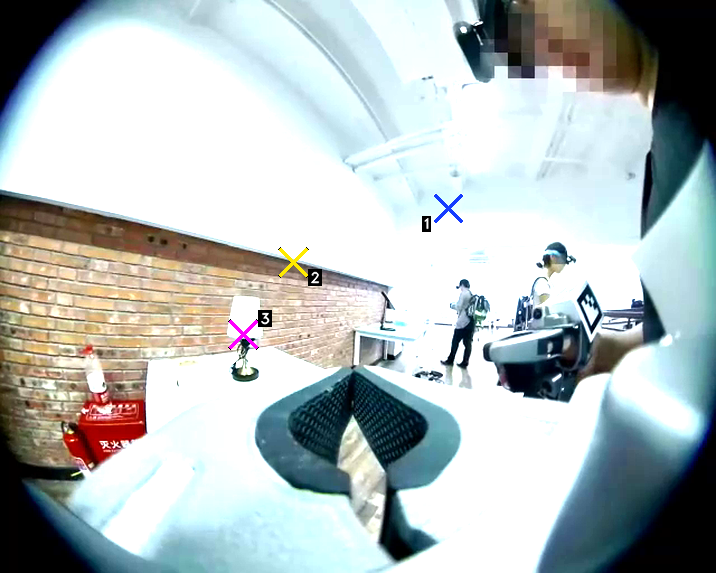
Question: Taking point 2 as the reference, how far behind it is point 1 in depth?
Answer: 1.47 m.

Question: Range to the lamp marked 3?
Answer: 0.62 m.

